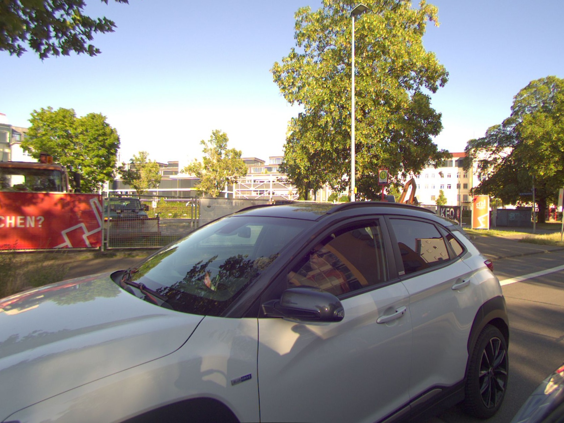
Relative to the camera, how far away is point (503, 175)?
124 ft

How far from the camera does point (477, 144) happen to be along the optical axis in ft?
130

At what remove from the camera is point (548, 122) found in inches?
813

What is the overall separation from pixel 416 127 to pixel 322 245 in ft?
49.9

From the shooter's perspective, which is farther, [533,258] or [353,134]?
[353,134]

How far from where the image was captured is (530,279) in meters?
8.44

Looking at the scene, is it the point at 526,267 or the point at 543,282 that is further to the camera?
the point at 526,267

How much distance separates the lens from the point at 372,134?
15.9 m

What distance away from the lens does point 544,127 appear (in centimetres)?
2048

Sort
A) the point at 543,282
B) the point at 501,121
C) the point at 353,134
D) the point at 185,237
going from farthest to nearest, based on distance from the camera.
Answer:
1. the point at 501,121
2. the point at 353,134
3. the point at 543,282
4. the point at 185,237

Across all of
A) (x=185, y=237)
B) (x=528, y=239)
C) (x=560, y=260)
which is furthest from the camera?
(x=528, y=239)

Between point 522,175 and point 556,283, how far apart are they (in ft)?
105

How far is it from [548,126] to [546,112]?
3.38 ft

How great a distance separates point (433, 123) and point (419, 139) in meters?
1.36

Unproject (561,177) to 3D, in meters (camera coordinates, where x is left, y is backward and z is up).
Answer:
(-18.26, -23.28, 2.16)

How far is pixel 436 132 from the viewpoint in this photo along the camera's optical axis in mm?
15367

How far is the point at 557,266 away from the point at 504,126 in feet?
117

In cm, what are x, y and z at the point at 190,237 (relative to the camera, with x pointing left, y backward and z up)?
(66, -251, -18)

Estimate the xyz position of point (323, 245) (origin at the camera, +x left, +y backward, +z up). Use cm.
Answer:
(-44, -374, -35)

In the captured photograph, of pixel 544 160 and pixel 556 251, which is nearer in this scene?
pixel 556 251

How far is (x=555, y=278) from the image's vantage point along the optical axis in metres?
8.49

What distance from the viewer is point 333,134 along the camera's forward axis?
16981 millimetres

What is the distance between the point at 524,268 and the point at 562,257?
4548 millimetres
